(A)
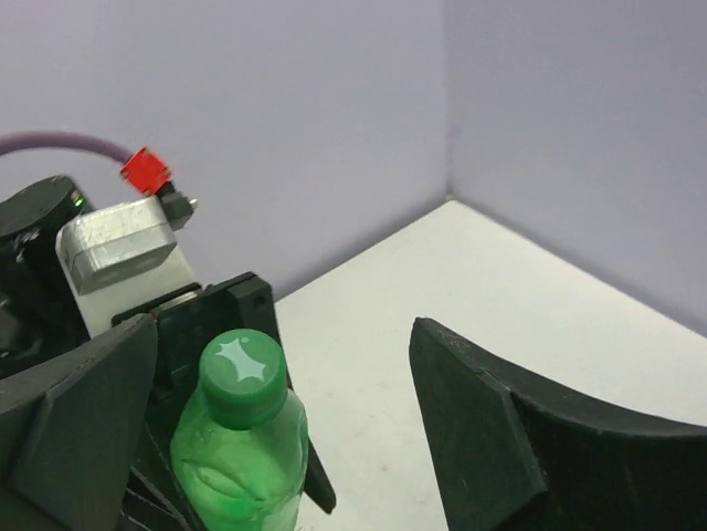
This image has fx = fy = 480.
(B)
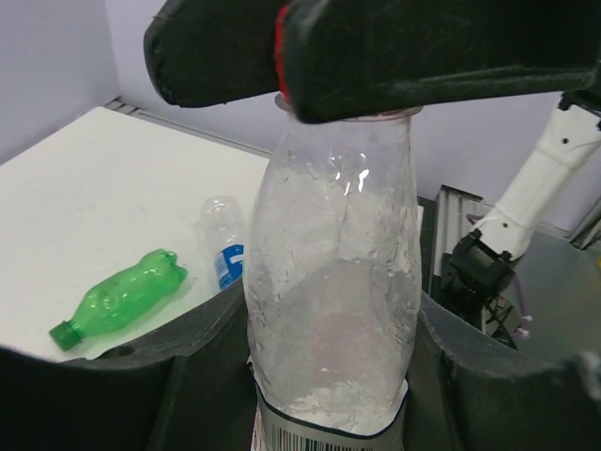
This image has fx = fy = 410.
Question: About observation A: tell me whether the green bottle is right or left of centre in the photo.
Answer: Left.

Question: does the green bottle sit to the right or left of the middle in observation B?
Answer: Left.

